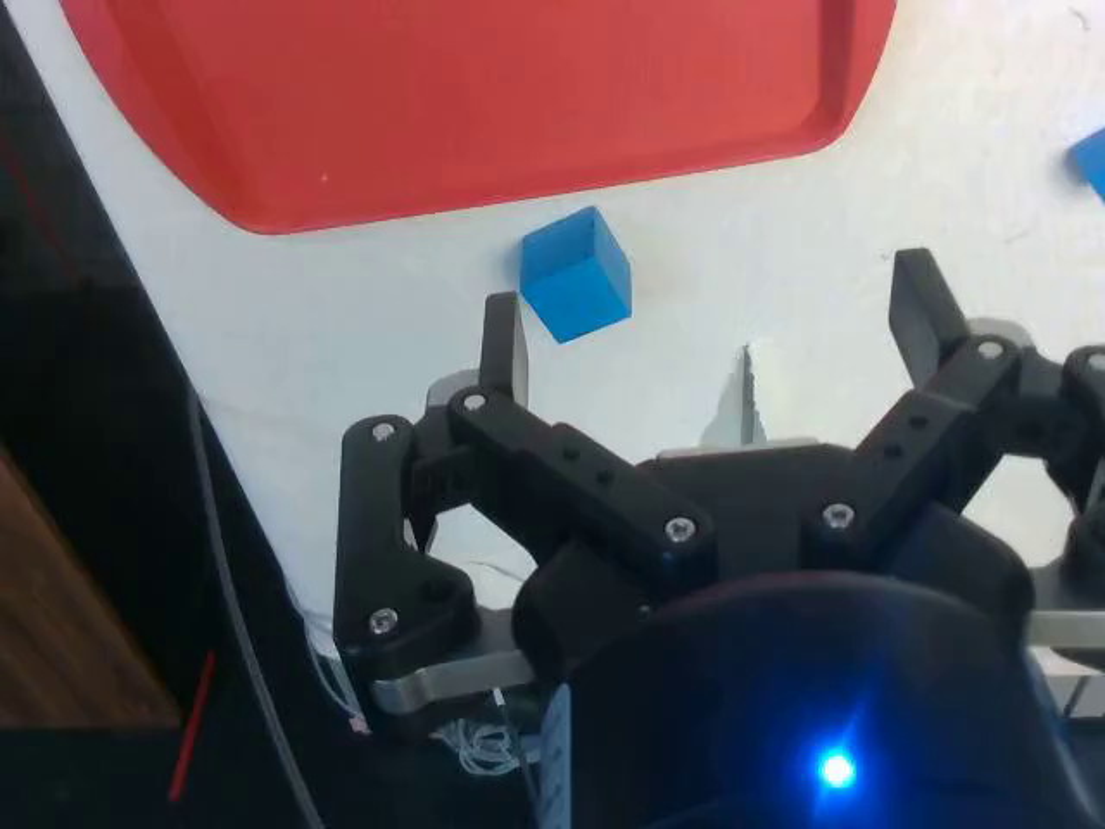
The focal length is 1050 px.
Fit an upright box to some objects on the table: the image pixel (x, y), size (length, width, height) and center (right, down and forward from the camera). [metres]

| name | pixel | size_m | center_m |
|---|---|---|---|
| blue cube | [575, 275] | [0.052, 0.049, 0.052] | [0.016, -0.086, 0.614] |

